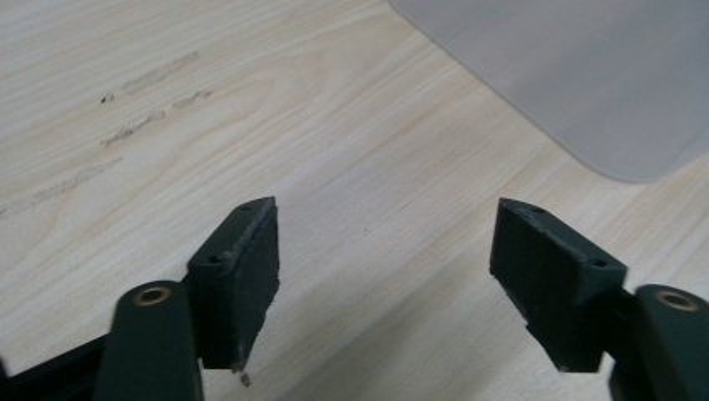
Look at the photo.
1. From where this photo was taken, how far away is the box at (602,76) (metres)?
0.183 m
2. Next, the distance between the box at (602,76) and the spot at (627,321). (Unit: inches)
6.5 in
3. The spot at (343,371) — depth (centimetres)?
12.1 cm
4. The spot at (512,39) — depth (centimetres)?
19.3 cm
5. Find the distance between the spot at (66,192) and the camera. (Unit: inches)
5.8 in
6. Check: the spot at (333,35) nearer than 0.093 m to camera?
no
